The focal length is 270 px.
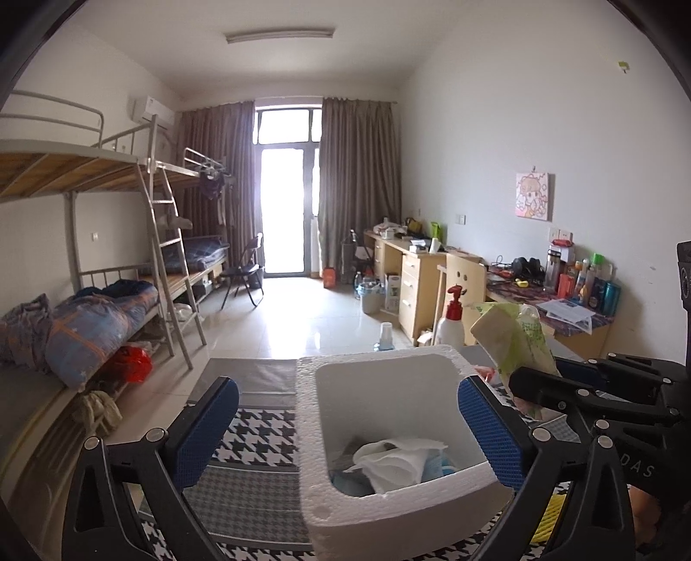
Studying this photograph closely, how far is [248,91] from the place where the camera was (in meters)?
2.779

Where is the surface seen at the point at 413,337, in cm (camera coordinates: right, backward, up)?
(53.2, -207.7, -29.7)

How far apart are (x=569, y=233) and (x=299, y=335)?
213.7 centimetres

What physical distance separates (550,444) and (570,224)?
1.567 meters

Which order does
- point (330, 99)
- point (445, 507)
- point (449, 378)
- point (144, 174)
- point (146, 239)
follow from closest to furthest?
point (445, 507) < point (449, 378) < point (144, 174) < point (146, 239) < point (330, 99)

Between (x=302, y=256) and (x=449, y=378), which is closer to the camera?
(x=449, y=378)

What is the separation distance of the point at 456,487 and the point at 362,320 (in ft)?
8.105

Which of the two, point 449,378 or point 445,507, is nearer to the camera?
point 445,507

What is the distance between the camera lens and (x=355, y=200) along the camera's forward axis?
141.28 inches

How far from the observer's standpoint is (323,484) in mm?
129

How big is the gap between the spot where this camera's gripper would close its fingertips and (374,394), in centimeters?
15.7

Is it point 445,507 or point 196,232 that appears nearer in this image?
point 445,507

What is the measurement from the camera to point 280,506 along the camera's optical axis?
23.3 cm

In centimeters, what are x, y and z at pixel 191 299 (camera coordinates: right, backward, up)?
(-123.9, -185.7, 0.8)

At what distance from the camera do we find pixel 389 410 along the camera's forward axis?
11.08 inches

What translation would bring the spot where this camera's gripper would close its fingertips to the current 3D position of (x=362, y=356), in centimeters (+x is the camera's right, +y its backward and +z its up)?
(1.5, -13.5, -2.2)

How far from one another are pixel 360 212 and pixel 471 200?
1937mm

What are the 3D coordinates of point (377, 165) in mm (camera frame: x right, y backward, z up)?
(426, -3465, 1946)

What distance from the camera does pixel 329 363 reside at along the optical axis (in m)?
0.253

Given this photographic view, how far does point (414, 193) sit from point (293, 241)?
1852 millimetres

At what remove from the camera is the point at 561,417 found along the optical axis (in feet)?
1.091

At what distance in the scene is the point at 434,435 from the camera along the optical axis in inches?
10.91

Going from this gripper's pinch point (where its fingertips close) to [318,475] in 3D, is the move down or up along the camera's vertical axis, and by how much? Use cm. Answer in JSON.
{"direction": "down", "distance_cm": 7.1}

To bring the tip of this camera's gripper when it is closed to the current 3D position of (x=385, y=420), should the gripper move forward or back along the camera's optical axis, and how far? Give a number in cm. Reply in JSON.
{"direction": "forward", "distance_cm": 15.6}

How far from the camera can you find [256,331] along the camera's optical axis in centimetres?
228.8

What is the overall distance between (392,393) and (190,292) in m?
2.031

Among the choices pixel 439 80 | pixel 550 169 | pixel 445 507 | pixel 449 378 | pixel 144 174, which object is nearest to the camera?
pixel 445 507
